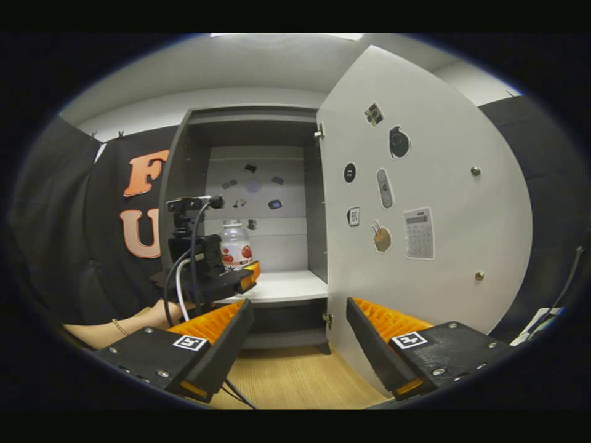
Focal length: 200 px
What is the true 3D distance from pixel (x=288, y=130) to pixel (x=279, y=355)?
approx 34.5 inches
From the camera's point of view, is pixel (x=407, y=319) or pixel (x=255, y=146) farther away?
Pixel (x=255, y=146) is more distant.
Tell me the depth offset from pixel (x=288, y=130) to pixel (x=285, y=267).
Pixel (x=285, y=267) is farther by 6.6 inches.
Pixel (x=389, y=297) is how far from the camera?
Estimated at 9.0 inches.
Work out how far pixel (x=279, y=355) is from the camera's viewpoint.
I'd say 19.3 inches.
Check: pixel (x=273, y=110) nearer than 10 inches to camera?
nope
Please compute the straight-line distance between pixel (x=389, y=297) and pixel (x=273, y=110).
approx 26.0 inches
